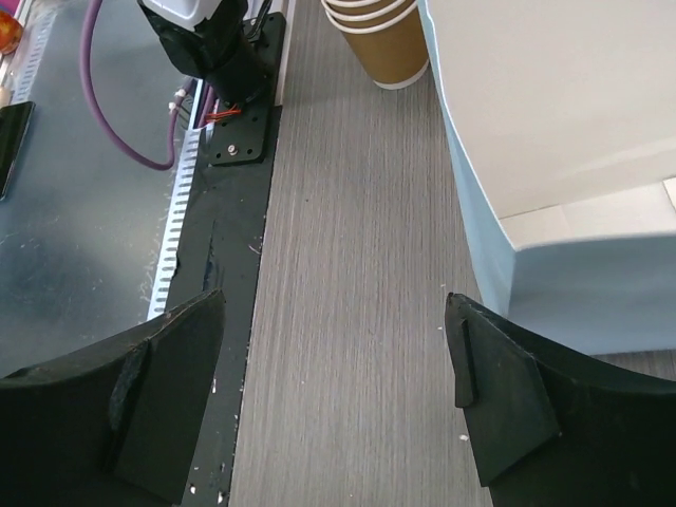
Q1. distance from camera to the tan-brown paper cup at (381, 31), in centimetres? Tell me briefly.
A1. The depth is 33.1 cm.

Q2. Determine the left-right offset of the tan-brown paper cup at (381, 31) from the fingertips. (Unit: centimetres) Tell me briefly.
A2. Roughly 3.5 cm right for the tan-brown paper cup at (381, 31).

